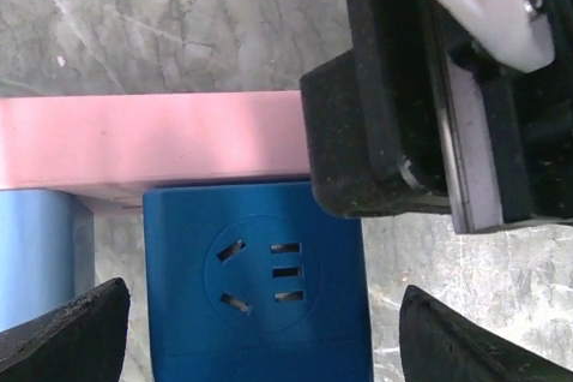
How far is it from the fingertips to the blue cube at 257,300? Reply in plain English.
Close to 16 millimeters.

